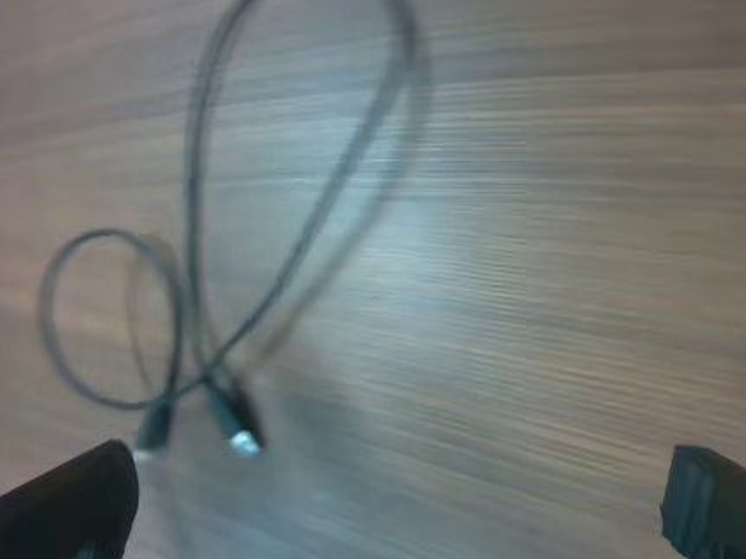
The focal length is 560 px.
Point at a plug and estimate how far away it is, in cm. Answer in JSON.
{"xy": [232, 407], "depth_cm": 30.7}
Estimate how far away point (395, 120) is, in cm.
26.3
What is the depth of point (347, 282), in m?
0.274
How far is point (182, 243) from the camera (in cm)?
33.2
